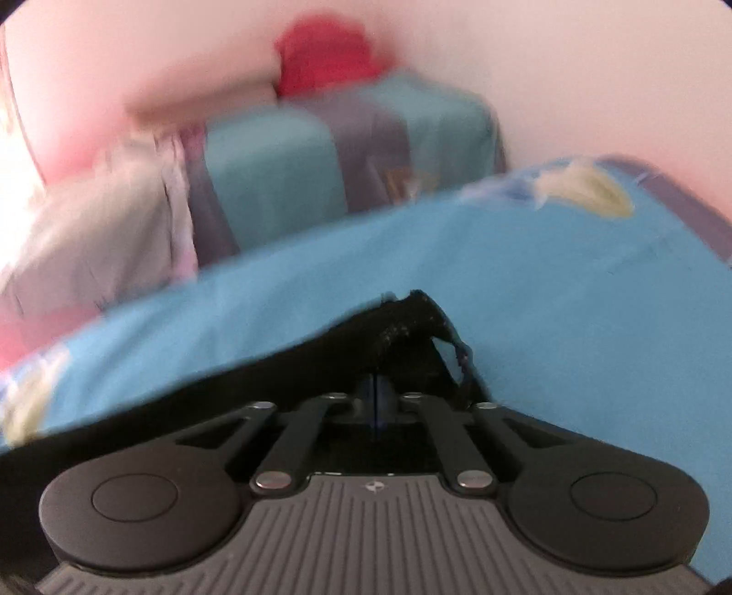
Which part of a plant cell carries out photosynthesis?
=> The chloroplast
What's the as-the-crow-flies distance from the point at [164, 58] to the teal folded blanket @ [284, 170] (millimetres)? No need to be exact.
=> about 705 millimeters
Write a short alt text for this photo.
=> A gripper reaches toward a dark piece of fabric on a blue bed, with folded bedding in the background.
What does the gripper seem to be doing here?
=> Handling a black cloth
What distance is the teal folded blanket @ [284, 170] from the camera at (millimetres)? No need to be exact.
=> about 619 millimeters
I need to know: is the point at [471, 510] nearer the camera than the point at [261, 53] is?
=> yes
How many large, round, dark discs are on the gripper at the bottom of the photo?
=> Two
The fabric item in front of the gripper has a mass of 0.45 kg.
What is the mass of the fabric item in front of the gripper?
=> The fabric item has a mass of 0.45 kg.
